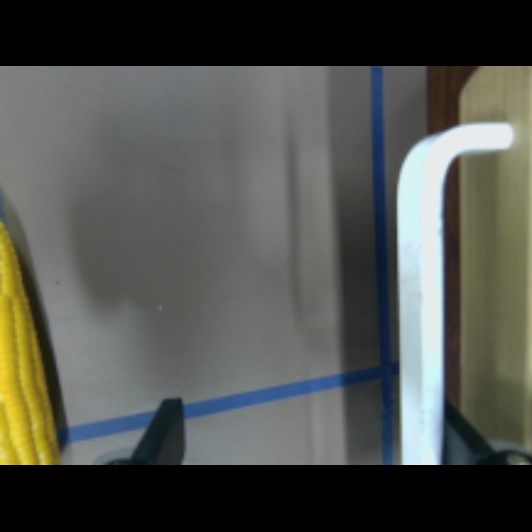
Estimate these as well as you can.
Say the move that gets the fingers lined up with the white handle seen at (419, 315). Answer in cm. Right 4 centimeters; up 5 centimeters
